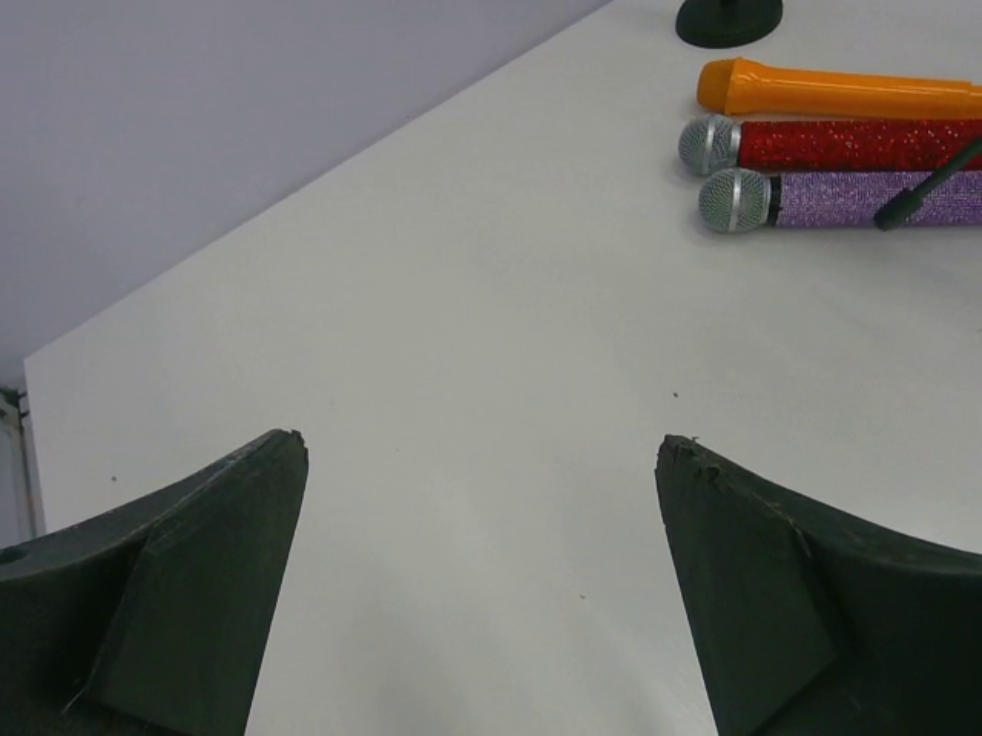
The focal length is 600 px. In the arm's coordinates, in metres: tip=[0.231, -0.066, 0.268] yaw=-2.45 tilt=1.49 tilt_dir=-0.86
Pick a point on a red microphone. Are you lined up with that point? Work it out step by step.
Red microphone: pixel (714, 141)
Spot straight below the gripper: (590, 641)
Gap right in the picture ≈ 0.148 m
Gap up in the picture ≈ 0.370 m
Picture right, in the arm's axes = (cos(yaw), sin(yaw)) = (cos(-2.45), sin(-2.45)) = (-0.770, -0.638)
Picture up, in the arm's axes = (-sin(yaw), cos(yaw)) = (0.638, -0.770)
Move = gap right × picture right + gap up × picture up = 0.148 × (-0.770, -0.638) + 0.370 × (0.638, -0.770) = (0.122, -0.379) m
Goal = tip + move = (0.231, -0.066) + (0.122, -0.379) = (0.353, -0.445) m
Distance to move = √(0.122² + (-0.379)²) = 0.398 m
Lined up (within 0.02 m)? 0.398 ≥ 0.02, so no
